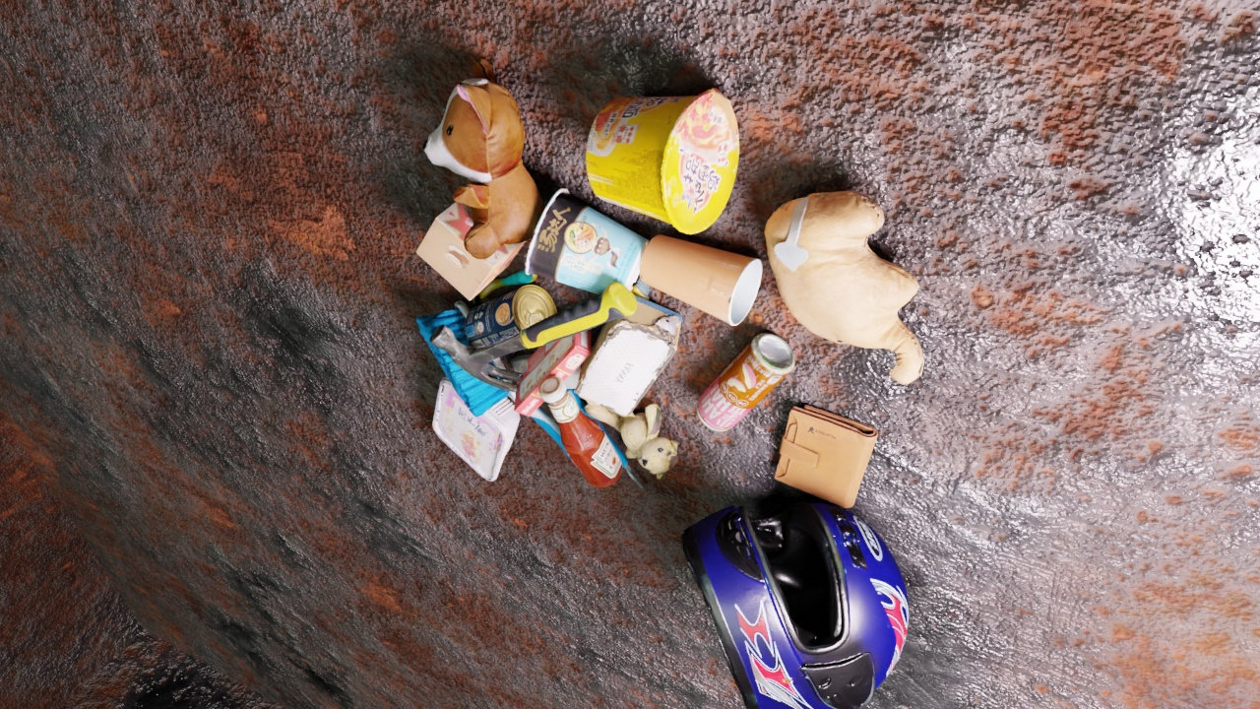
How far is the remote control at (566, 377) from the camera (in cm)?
127.0
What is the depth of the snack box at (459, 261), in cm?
113.5
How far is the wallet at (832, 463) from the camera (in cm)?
111.9
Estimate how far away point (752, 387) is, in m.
1.060
